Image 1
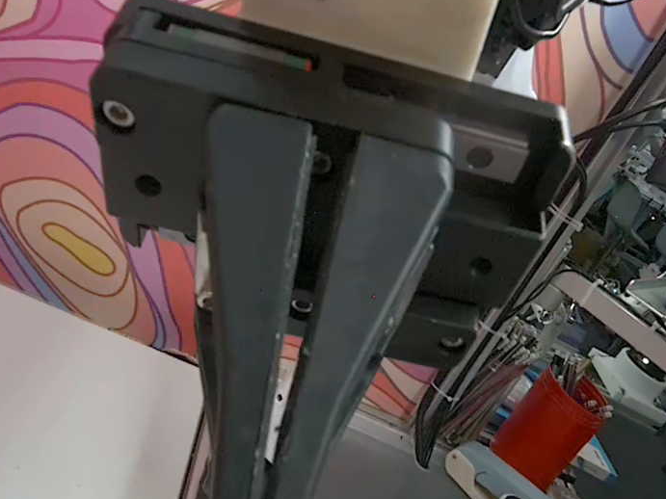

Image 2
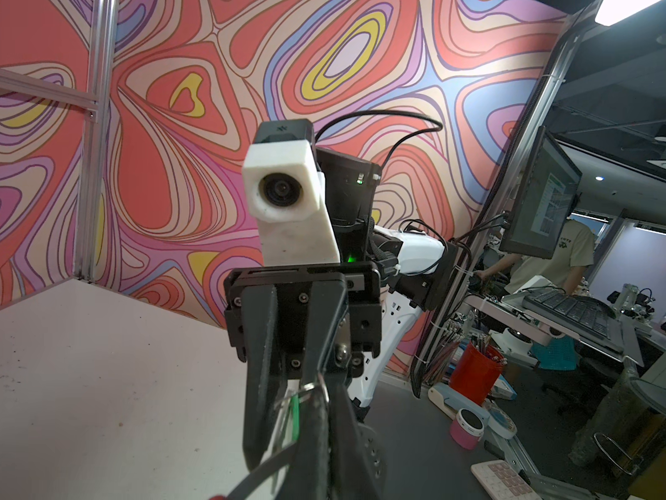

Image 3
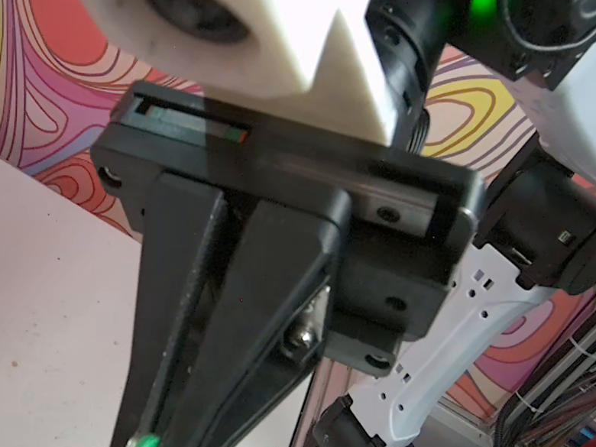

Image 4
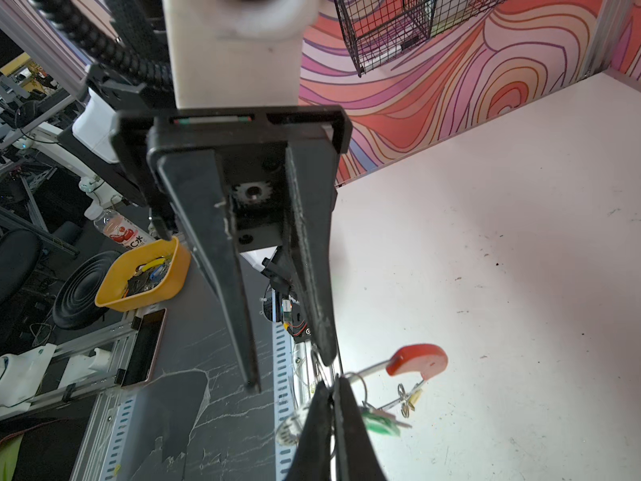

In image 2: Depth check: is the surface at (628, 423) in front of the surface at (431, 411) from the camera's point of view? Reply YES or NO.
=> NO
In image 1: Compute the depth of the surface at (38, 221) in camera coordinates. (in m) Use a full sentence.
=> In camera coordinates, the surface at (38, 221) has a depth of 0.793 m.
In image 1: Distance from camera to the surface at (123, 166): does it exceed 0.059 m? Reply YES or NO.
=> YES
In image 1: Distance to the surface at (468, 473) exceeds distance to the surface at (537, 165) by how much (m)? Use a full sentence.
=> The range offset of the surface at (468, 473) beyond the surface at (537, 165) is 0.706 m.
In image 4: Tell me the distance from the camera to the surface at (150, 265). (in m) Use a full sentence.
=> Along the camera's viewing axis, the surface at (150, 265) is 0.785 m out.
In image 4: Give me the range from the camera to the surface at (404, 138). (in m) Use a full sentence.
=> The surface at (404, 138) has a depth from the camera of 0.711 m.
